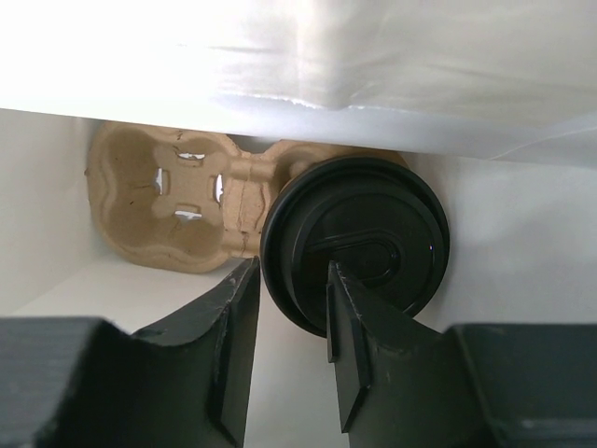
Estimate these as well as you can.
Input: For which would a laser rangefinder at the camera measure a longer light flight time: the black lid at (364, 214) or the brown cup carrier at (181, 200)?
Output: The brown cup carrier
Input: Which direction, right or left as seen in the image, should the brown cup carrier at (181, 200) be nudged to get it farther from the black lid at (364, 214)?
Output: Left
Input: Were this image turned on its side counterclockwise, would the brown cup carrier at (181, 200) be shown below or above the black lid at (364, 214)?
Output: Below
